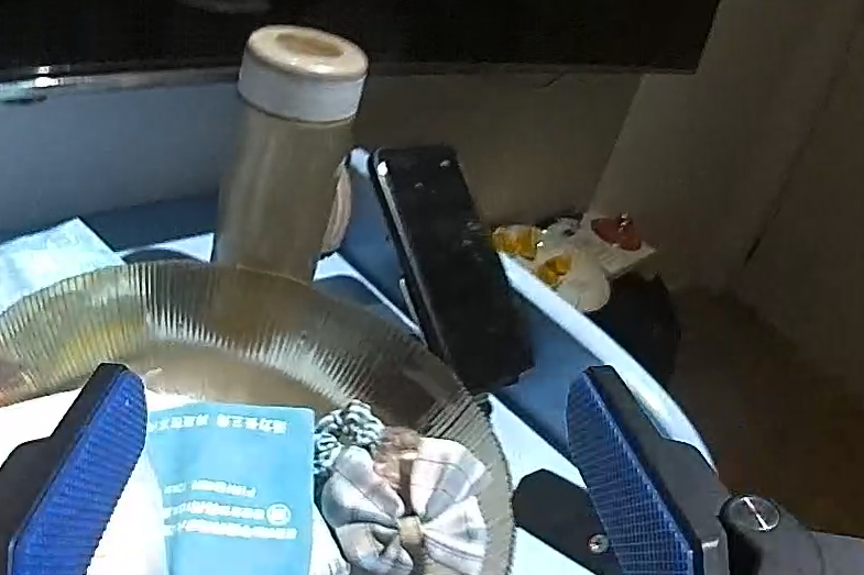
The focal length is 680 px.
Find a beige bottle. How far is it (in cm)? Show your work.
Location: (287, 153)
Edges: (234, 141), (344, 162)
Apparent span = sqrt((344 - 234)^2 + (162 - 141)^2) = 112 px
True span ≈ 6.4 cm
Distance = focal length * true span / apparent span = 680 * 6.4 / 112 = 38.9 cm
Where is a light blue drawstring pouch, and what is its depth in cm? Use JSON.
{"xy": [227, 528], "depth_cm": 25.7}
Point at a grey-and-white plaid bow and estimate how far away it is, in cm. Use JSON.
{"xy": [408, 506], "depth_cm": 28.7}
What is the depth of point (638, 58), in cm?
75.2
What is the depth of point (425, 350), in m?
0.367
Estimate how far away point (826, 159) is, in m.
1.895
